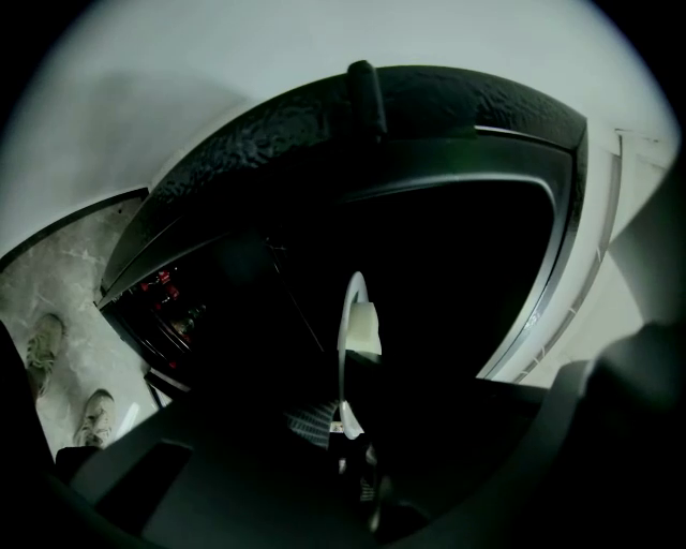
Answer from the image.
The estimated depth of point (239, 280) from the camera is 0.46m.
